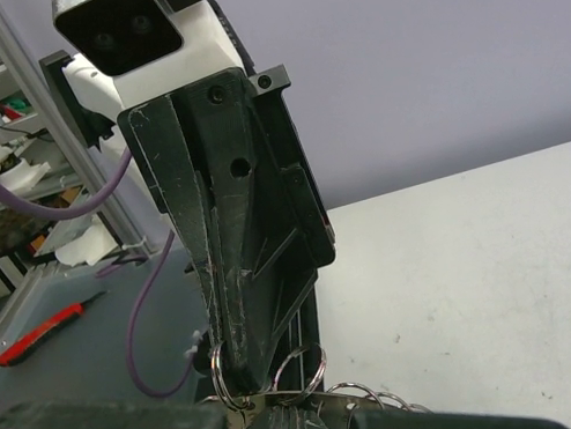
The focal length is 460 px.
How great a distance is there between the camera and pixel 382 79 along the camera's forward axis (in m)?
0.722

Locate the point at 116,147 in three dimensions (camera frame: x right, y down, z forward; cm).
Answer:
(-18.9, -7.5, 50.7)

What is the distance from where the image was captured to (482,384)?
0.448 m

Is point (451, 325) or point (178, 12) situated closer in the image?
point (178, 12)

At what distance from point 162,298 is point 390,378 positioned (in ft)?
1.318

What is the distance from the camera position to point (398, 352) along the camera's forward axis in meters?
0.512

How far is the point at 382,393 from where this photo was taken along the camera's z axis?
473 millimetres

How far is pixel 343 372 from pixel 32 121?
0.699 m

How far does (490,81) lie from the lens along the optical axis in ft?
2.394

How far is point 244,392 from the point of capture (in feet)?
0.467

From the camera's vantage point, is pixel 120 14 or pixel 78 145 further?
pixel 78 145

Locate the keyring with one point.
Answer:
(358, 394)

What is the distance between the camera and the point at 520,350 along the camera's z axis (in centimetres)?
46.2

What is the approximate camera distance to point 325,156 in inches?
31.48

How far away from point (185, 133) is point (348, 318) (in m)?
0.446

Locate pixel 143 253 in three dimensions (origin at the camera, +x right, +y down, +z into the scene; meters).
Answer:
(-0.262, 0.073, 0.845)

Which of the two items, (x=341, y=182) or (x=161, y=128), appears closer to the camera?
(x=161, y=128)

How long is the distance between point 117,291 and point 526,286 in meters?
0.635
